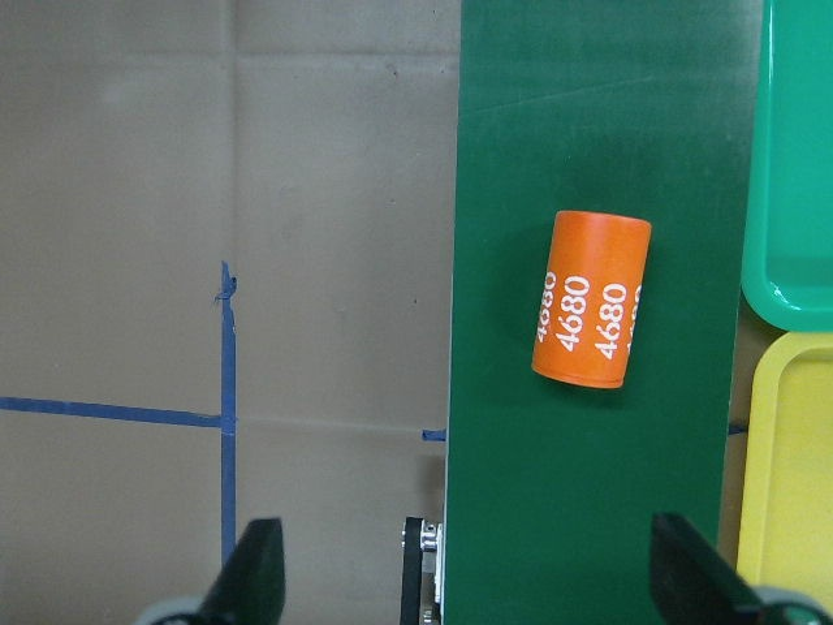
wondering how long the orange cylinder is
83 mm
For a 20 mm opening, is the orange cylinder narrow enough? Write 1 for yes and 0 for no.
0
